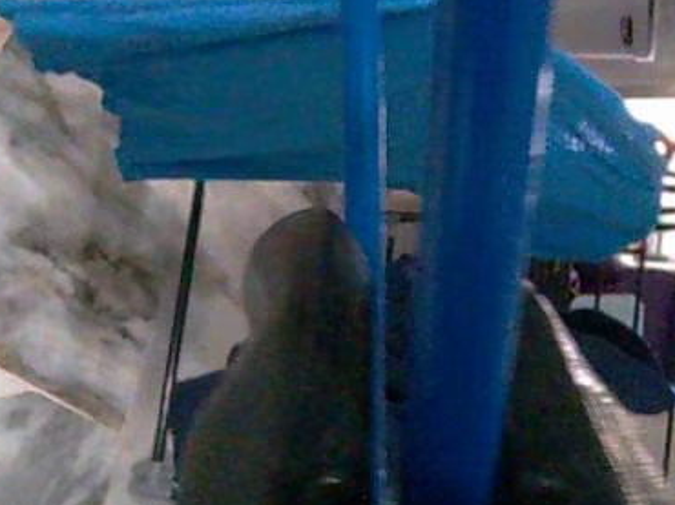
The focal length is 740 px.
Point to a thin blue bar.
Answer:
[482,144]

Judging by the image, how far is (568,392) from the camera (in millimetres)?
64

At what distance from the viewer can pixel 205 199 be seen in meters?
1.17

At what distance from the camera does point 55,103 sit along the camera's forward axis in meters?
0.90

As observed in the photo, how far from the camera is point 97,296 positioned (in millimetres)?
999

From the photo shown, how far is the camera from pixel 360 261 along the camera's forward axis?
0.08 metres

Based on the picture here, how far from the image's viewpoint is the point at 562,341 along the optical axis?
2.83 inches

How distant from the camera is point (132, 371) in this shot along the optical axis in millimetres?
1077

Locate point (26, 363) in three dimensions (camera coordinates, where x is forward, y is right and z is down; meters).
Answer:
(0.910, -0.389, 0.139)

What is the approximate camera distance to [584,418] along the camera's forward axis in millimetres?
61
